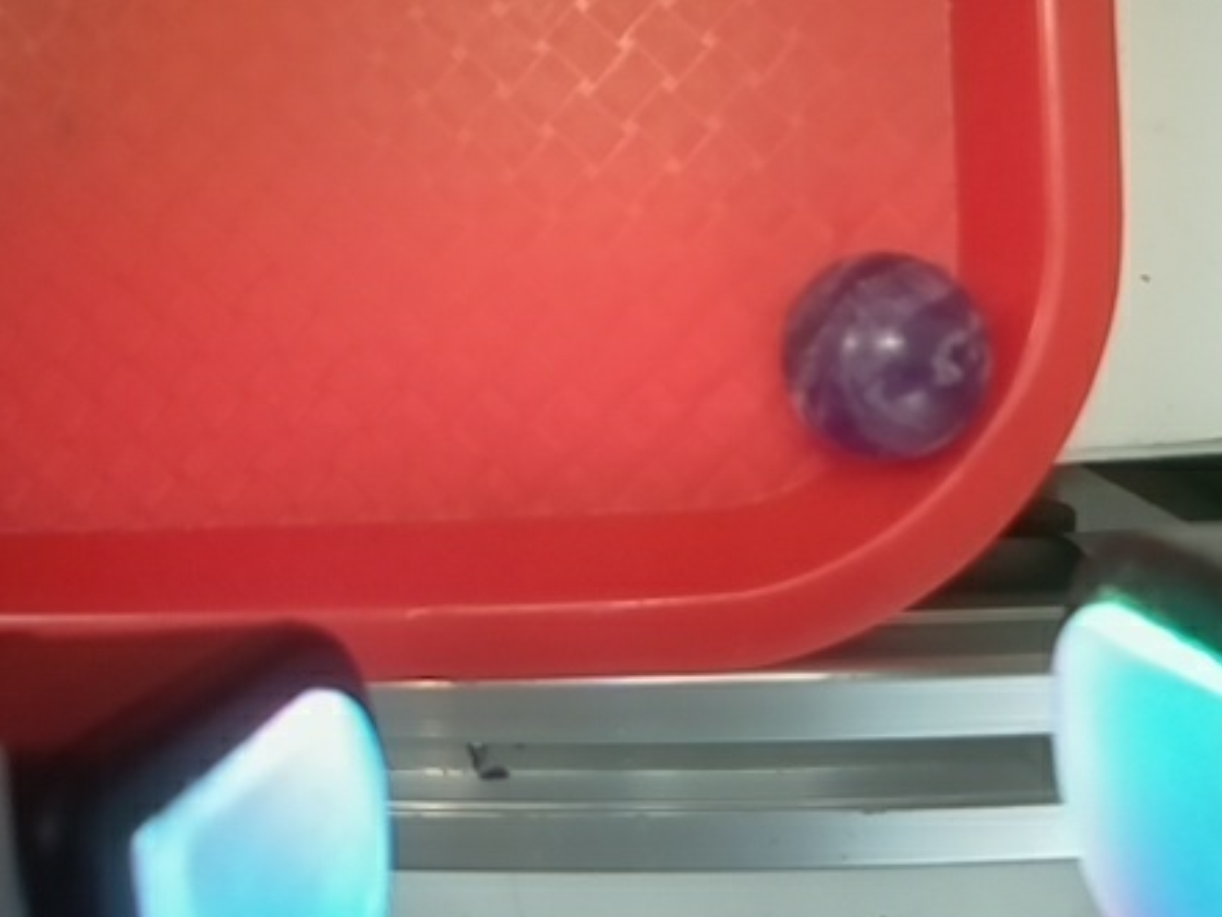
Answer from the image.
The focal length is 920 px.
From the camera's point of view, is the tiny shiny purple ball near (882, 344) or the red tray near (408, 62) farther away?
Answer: The red tray
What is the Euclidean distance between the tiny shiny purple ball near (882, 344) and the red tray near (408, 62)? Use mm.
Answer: Around 78 millimeters
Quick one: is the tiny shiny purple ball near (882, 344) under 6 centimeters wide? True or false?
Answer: True
